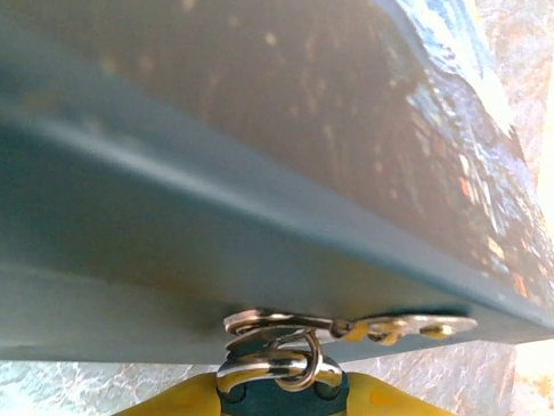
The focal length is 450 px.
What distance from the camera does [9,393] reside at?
12.2cm

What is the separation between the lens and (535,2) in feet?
1.572

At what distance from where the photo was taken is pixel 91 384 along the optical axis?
0.460ft

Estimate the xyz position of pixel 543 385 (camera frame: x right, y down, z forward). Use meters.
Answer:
(0.368, 0.246, 0.601)

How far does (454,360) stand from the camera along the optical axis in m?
0.386

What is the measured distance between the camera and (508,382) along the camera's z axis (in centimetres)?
54.0

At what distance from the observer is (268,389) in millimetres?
83

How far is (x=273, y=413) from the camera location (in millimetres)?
79

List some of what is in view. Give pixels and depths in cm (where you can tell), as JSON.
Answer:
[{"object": "painted tin", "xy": [261, 130]}, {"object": "small teal padlock", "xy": [280, 407], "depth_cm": 8.0}]

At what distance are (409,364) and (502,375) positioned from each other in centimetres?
26.8

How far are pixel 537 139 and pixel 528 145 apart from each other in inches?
1.55

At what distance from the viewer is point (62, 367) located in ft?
0.436

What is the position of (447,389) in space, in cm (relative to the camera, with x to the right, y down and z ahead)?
(14.8, 15.8, 38.0)
